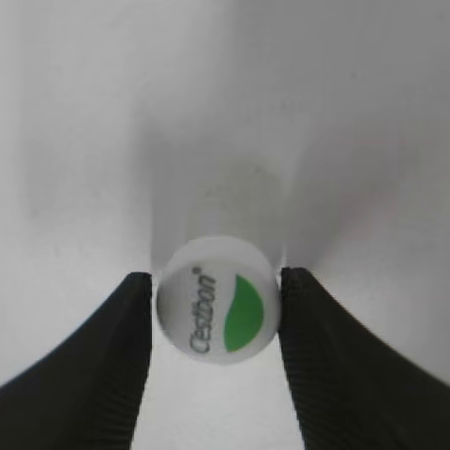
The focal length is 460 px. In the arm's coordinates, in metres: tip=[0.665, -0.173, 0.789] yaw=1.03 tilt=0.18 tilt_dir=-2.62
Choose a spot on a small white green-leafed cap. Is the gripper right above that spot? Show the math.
Small white green-leafed cap: pixel (217, 312)
Going straight down, the gripper lands at: (216, 304)
Error right in the picture ~ 0.001 m
Error up in the picture ~ 0.005 m
Picture right, in the arm's axes = (cos(yaw), sin(yaw)) = (cos(1.03), sin(1.03)) = (0.515, 0.857)
Picture up, in the arm's axes = (-sin(yaw), cos(yaw)) = (-0.857, 0.515)
Move = error right * picture right + error up * picture up = 0.001 * (0.515, 0.857) + 0.005 * (-0.857, 0.515) = (-0.004, 0.003) m
Target = tip + move = (0.665, -0.173) + (-0.004, 0.003) = (0.661, -0.170) m
Length of the move = sqrt((-0.004)**2 + 0.003**2) = 0.005 m
Lined up (within 0.02 m)? 0.005 < 0.02, so yes
